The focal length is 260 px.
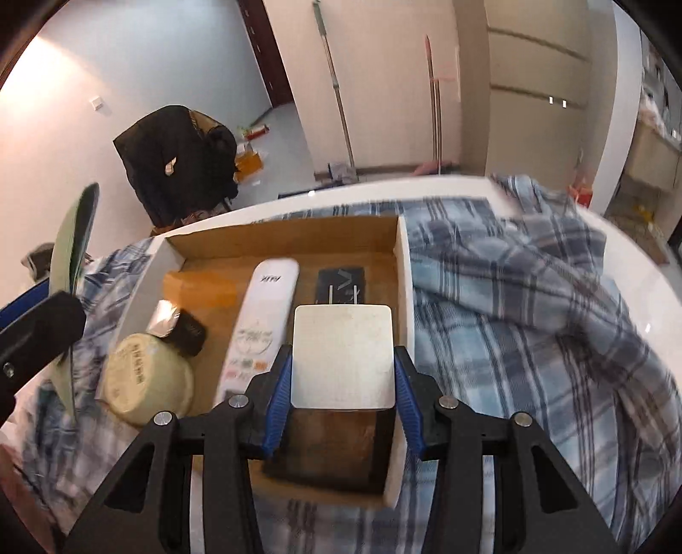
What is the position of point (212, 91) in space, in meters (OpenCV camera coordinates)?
(-1.411, -2.147, 2.066)

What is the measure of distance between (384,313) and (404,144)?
155.2 centimetres

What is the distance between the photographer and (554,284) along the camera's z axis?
0.431 feet

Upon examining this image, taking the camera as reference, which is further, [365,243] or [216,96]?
[216,96]

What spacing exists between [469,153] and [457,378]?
1.405 meters

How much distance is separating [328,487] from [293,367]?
8.1 cm

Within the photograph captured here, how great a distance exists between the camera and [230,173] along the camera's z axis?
50.75 inches

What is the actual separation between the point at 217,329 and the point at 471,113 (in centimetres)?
138.7

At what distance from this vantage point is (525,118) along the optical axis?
70.4 cm

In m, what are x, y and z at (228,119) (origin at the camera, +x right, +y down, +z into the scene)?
(-1.314, -1.956, 2.445)

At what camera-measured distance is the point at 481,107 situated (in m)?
0.819

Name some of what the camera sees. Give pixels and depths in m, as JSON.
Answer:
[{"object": "white plug adapter", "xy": [342, 356], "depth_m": 0.111}, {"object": "white remote", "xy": [260, 324], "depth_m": 0.180}, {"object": "dark brown block", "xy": [328, 448], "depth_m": 0.134}, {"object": "round cream tin", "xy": [147, 379], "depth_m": 0.133}, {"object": "dark card", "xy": [340, 284], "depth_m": 0.185}, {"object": "blue plaid cloth", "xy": [533, 320], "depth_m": 0.143}]

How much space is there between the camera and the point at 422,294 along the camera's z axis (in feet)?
0.635

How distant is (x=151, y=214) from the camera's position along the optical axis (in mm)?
1227

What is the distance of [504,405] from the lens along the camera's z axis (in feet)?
0.433

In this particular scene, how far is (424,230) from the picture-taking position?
0.220 m

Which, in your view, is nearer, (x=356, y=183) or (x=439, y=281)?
(x=439, y=281)

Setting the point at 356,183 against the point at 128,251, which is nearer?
the point at 128,251
